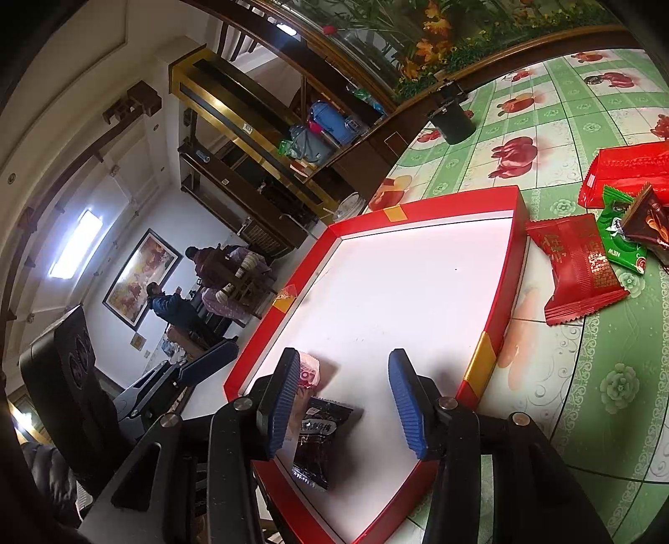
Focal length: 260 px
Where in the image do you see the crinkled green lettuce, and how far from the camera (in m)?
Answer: I'd need a view that shows the crinkled green lettuce, and this one doesn't.
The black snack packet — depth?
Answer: I'd estimate 0.15 m.
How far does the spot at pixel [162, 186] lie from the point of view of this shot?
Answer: I'd estimate 3.84 m.
